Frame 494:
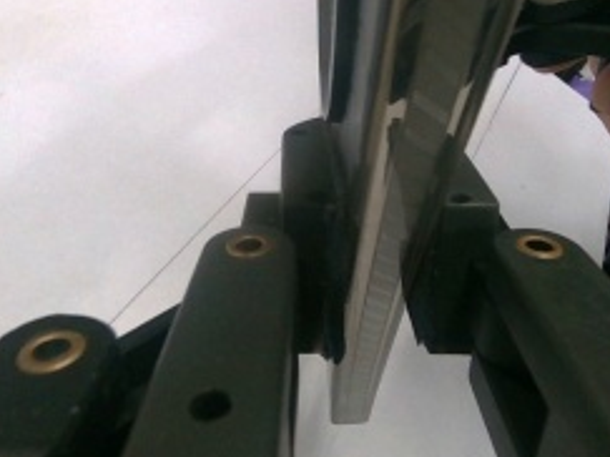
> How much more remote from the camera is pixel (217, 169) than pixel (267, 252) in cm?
The depth gap between pixel (267, 252) and the farther pixel (217, 169) is 17.4 centimetres.
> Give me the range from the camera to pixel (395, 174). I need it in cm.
From where the picture was taken, pixel (395, 174) is about 7.4 centimetres away.
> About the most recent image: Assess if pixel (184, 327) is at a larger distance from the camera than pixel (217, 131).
No
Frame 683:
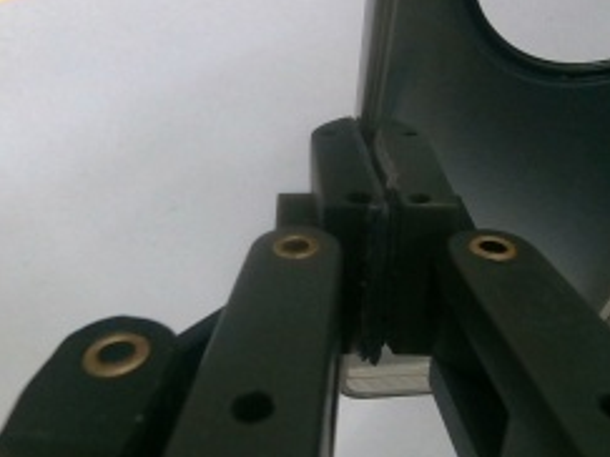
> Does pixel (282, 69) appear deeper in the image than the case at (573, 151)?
Yes
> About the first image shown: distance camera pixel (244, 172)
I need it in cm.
Along the camera's viewing axis, pixel (244, 172) is 26.1 centimetres out.
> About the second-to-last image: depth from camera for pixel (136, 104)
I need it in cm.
The z-distance from the camera to pixel (136, 104) is 25.5 centimetres.
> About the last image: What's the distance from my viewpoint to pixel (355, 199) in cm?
The distance between the lens and pixel (355, 199) is 9.1 centimetres.
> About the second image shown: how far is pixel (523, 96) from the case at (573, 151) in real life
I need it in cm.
From the case at (573, 151) to pixel (523, 96) it is 2.4 centimetres.
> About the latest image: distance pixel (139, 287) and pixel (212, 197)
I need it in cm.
A string stretched from pixel (139, 287) to pixel (212, 197) would measure 5.8 centimetres.
